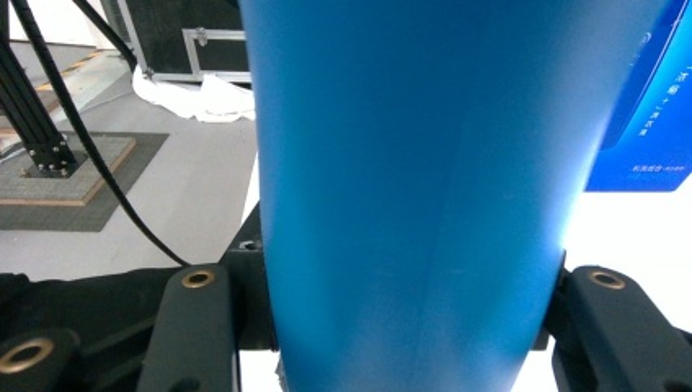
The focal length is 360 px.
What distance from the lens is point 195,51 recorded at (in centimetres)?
174.4

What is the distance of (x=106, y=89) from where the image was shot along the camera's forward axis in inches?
78.65

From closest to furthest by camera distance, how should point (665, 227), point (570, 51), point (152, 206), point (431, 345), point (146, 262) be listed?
point (570, 51), point (431, 345), point (665, 227), point (146, 262), point (152, 206)

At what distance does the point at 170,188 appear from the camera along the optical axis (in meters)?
1.350

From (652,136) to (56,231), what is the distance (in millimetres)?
1514

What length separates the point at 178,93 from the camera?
180.1 centimetres

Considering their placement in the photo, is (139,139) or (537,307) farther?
(139,139)

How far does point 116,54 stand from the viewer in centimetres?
240.7

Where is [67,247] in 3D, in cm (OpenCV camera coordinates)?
(-88.6, 16.6, 112.3)

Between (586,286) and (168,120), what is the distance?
6.390ft

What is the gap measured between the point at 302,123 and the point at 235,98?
72.21 inches

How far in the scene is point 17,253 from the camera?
3.607 feet

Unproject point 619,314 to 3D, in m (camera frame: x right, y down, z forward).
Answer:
(0.049, 0.021, 0.062)

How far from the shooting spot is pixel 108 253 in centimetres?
110.9

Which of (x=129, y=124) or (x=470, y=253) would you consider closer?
(x=470, y=253)

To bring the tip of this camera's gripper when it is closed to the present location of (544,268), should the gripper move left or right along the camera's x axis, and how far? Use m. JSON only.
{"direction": "right", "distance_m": 0.026}

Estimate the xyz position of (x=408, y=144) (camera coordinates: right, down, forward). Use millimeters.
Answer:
(8, -6, 43)

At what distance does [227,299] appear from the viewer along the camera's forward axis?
0.067 meters

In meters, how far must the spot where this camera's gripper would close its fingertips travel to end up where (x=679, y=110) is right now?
0.293

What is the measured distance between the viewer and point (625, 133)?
0.275 m

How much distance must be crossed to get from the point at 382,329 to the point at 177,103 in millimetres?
1995

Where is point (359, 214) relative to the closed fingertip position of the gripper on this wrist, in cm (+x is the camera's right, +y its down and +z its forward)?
(-0.7, -0.4, -6.3)

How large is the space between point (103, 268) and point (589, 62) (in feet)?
4.261

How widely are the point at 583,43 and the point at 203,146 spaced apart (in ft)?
5.519

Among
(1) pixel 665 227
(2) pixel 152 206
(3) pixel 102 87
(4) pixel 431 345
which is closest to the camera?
(4) pixel 431 345

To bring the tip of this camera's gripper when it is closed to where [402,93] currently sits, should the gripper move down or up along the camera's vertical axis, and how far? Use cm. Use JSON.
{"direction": "up", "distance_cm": 1.8}
